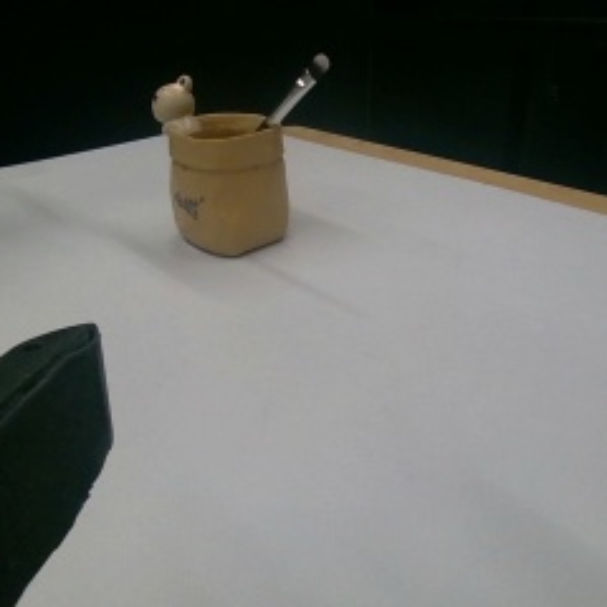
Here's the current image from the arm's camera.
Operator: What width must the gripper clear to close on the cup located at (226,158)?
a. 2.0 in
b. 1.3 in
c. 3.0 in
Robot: c
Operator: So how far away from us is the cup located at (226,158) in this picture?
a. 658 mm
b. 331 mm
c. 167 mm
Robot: b
